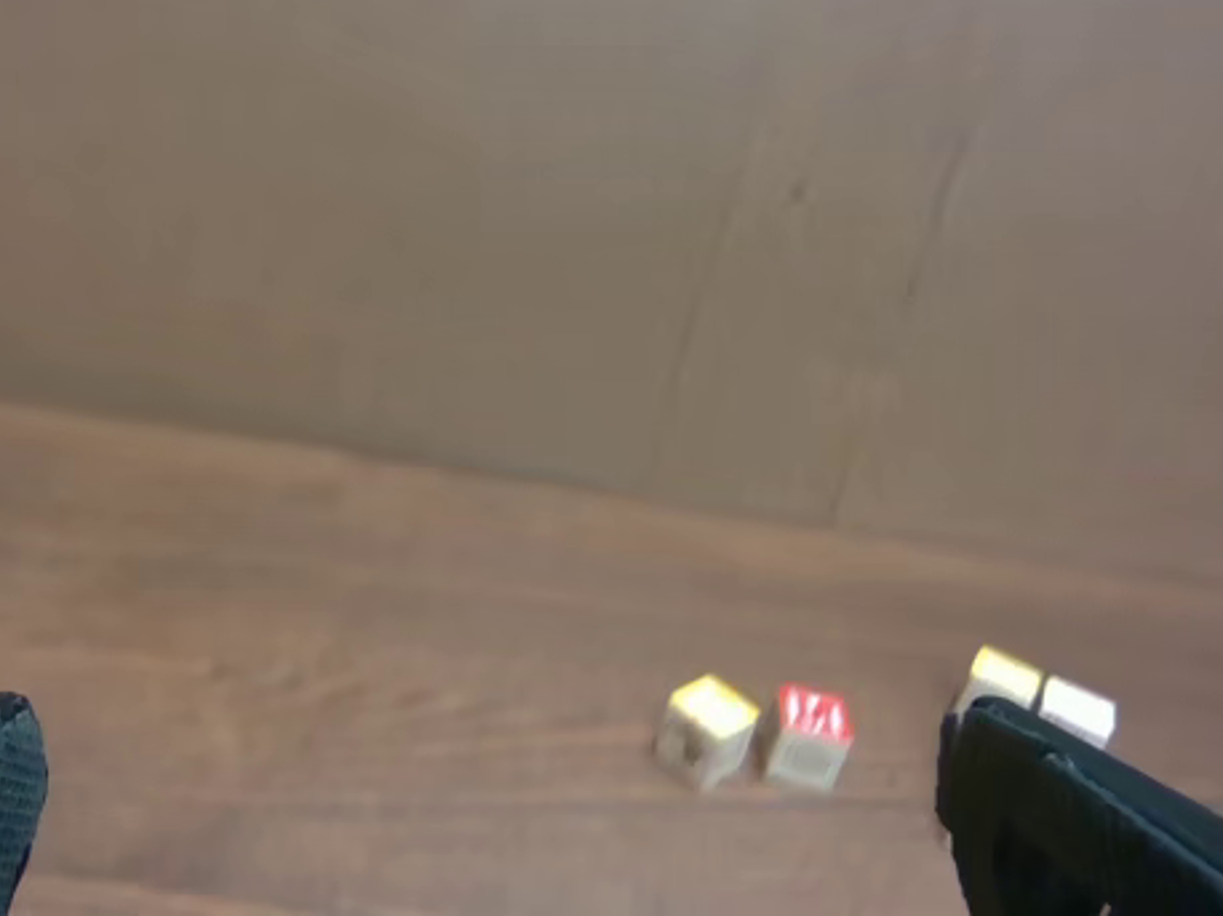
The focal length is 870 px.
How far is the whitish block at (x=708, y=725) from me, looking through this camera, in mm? 375 millimetres
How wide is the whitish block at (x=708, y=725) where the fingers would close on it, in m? 0.043 metres
